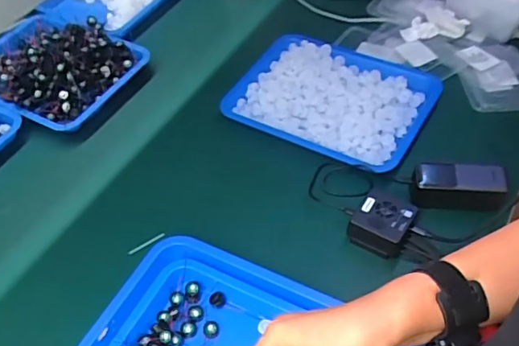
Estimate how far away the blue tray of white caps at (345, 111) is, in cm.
86.9
